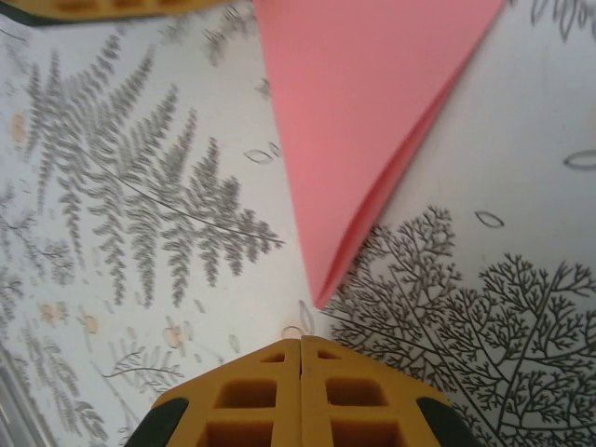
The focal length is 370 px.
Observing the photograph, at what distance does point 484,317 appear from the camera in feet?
0.258

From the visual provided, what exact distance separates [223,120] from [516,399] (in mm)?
104

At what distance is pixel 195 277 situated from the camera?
12.6cm

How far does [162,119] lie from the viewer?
0.127m

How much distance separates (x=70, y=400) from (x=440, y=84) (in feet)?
0.719

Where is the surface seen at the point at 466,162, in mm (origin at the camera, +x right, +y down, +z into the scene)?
(36, -13, 78)

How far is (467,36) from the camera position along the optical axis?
7.3 centimetres

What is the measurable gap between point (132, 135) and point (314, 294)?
92 mm

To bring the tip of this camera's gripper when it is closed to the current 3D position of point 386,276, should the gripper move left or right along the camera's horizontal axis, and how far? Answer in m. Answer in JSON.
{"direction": "right", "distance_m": 0.021}

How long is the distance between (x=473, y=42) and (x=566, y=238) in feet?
0.140

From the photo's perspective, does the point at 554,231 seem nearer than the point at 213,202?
Yes

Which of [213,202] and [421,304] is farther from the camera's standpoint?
[213,202]

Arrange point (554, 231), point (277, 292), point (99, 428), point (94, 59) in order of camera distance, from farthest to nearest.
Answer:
point (99, 428) → point (94, 59) → point (277, 292) → point (554, 231)

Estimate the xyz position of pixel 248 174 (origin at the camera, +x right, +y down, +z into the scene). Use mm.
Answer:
(-15, -14, 110)

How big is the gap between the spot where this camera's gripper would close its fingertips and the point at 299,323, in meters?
0.013

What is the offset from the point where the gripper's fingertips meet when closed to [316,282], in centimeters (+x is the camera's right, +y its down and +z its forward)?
(0.4, -1.8, 0.6)

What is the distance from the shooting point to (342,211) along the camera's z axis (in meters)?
0.088

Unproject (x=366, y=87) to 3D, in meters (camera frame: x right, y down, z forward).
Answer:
(0.015, -0.030, 0.080)

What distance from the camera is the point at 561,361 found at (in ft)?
0.237

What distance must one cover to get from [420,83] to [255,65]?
0.165ft

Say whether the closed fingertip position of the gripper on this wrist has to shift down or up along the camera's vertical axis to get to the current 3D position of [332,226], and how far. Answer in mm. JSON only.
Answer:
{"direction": "up", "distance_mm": 33}

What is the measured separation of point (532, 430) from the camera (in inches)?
2.99

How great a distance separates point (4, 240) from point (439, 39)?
0.246 meters

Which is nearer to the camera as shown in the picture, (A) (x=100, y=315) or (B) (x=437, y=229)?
(B) (x=437, y=229)

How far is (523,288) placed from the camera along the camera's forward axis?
0.074 metres

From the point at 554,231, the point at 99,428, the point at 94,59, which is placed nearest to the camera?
the point at 554,231

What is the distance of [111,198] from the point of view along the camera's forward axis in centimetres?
14.9
